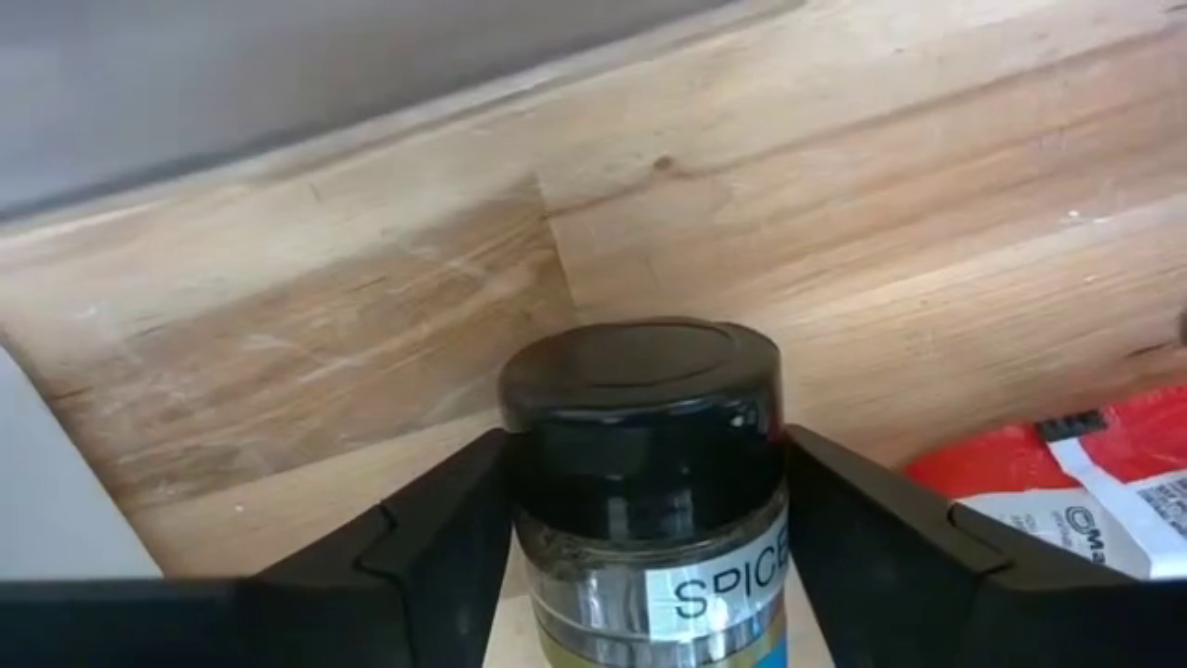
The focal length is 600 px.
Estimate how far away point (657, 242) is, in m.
0.114
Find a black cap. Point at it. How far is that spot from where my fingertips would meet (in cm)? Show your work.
Where the fingertips would meet: pixel (653, 445), depth ≈ 11.0 cm
Black cap: pixel (640, 399), depth ≈ 8.3 cm
Forward = object depth − fingertip depth = 8.3 − 11.0 = -2.7 cm
Right of the fingertips ≈ -0.4 cm
Down from the fingertips ≈ -1.1 cm
Straight-line distance = √(forward² + right² + down²) = √((-2.7)² + (-0.4)² + (-1.1)²) = 2.9 cm
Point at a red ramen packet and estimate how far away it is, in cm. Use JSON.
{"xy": [1078, 479], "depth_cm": 11.7}
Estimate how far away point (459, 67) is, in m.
0.102
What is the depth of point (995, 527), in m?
0.066
